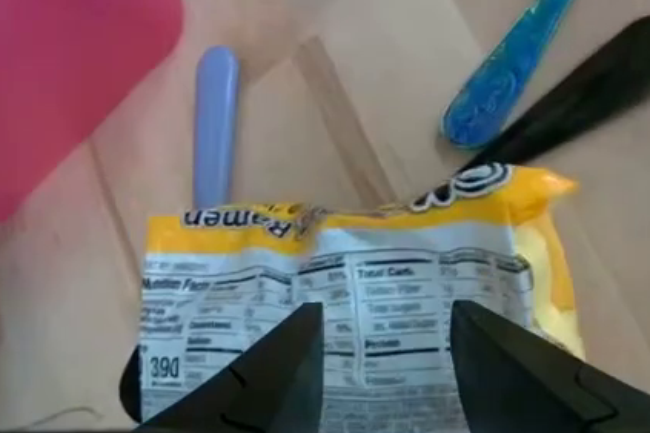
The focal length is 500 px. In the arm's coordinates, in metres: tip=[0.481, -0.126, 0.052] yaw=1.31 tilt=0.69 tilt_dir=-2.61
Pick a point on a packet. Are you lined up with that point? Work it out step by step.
Packet: pixel (352, 332)
Where the gripper would land if lowered straight down: (430, 325)
Gap right in the image ≈ -0.018 m
Gap up in the image ≈ -0.002 m
Image right, in the arm's axes = (cos(yaw), sin(yaw)) = (cos(1.31), sin(1.31)) = (0.258, 0.966)
Image up, in the arm's axes = (-sin(yaw), cos(yaw)) = (-0.966, 0.258)
Move = gap right × image right + gap up × image up = -0.018 × (0.258, 0.966) + (-0.002) × (-0.966, 0.258) = (-0.003, -0.018) m
New position = tip + move = (0.481, -0.126) + (-0.003, -0.018) = (0.478, -0.144) m
Length of the move = √((-0.003)² + (-0.018)²) = 0.018 m
Lined up (within 0.02 m)? 0.018 < 0.02, so yes
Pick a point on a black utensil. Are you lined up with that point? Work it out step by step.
Black utensil: pixel (583, 85)
Where the gripper would land if lowered straight down: (430, 325)
Gap right in the image ≈ 0.035 m
Gap up in the image ≈ 0.066 m
Image right, in the arm's axes = (cos(yaw), sin(yaw)) = (cos(1.31), sin(1.31)) = (0.258, 0.966)
Image up, in the arm's axes = (-sin(yaw), cos(yaw)) = (-0.966, 0.258)
Move = gap right × image right + gap up × image up = 0.035 × (0.258, 0.966) + 0.066 × (-0.966, 0.258) = (-0.055, 0.051) m
New position = tip + move = (0.481, -0.126) + (-0.055, 0.051) = (0.426, -0.075) m
Length of the move = √((-0.055)² + 0.051²) = 0.075 m
Lined up (within 0.02 m)? 0.075 ≥ 0.02, so no
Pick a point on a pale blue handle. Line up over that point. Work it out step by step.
Pale blue handle: pixel (214, 125)
Where the gripper would land if lowered straight down: (430, 325)
Gap right in the image ≈ -0.097 m
Gap up in the image ≈ 0.075 m
Image right, in the arm's axes = (cos(yaw), sin(yaw)) = (cos(1.31), sin(1.31)) = (0.258, 0.966)
Image up, in the arm's axes = (-sin(yaw), cos(yaw)) = (-0.966, 0.258)
Move = gap right × image right + gap up × image up = -0.097 × (0.258, 0.966) + 0.075 × (-0.966, 0.258) = (-0.097, -0.074) m
New position = tip + move = (0.481, -0.126) + (-0.097, -0.074) = (0.384, -0.200) m
Length of the move = √((-0.097)² + (-0.074)²) = 0.122 m
Lined up before moving (within 0.02 m)? 0.122 ≥ 0.02, so no
